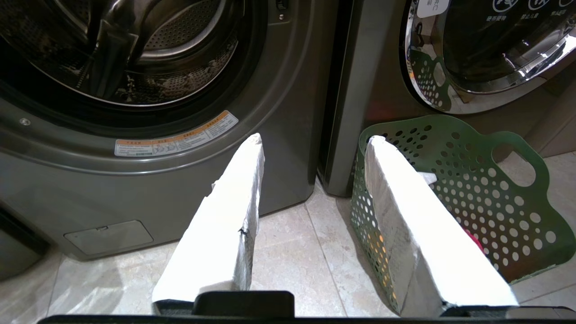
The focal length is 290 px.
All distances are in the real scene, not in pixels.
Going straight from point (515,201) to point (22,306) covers 109.7 centimetres.
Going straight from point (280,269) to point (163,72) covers 67.5 centimetres.
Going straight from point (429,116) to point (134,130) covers 61.6 centimetres.
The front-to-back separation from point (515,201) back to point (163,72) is 34.8 centimetres.
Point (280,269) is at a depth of 73.8 centimetres.
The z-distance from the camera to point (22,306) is 69.7 centimetres.
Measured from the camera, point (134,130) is 54.3 centimetres away.
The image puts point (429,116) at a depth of 66.4 centimetres.
